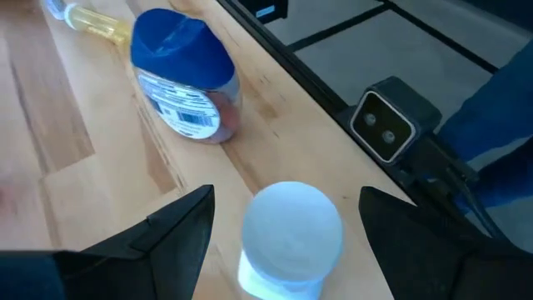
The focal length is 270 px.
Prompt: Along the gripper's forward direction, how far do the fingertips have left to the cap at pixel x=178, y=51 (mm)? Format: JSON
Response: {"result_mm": 66}

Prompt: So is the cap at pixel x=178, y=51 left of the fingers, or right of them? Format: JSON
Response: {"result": "left"}

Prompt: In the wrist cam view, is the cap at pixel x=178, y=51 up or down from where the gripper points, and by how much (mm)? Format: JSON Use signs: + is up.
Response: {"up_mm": 57}

